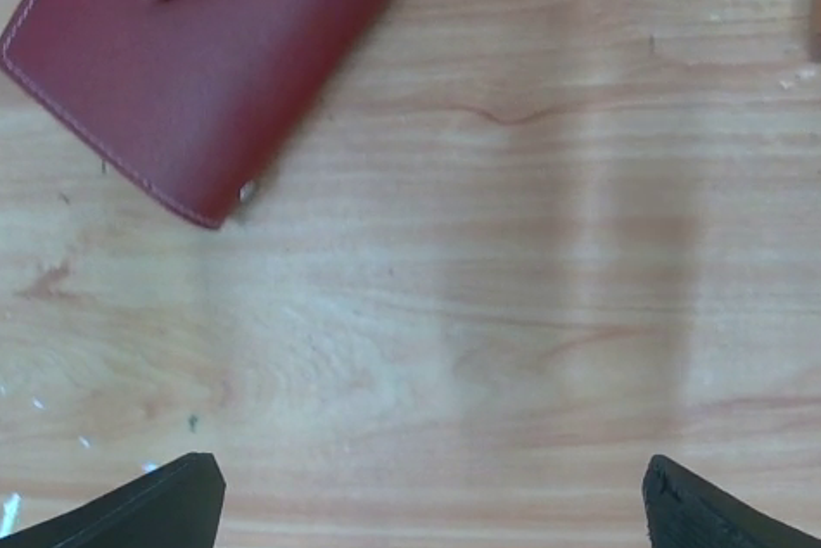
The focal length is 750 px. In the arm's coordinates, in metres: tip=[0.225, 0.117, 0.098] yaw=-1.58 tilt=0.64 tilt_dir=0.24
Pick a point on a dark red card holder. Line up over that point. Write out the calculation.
Dark red card holder: at (177, 59)
Spot straight below the gripper: (483, 373)
Error right in the image ≈ -0.078 m
Error up in the image ≈ 0.087 m
Image right, in the arm's axes = (cos(yaw), sin(yaw)) = (cos(-1.58), sin(-1.58)) = (-0.009, -1.000)
Image up, in the arm's axes = (-sin(yaw), cos(yaw)) = (1.000, -0.009)
Move = error right × image right + error up × image up = -0.078 × (-0.009, -1.000) + 0.087 × (1.000, -0.009) = (0.088, 0.077) m
New position = tip + move = (0.225, 0.117) + (0.088, 0.077) = (0.313, 0.194) m
Length of the move = √(0.088² + 0.077²) = 0.117 m
Lined up to begin with (within 0.02 m)? 0.117 ≥ 0.02, so no
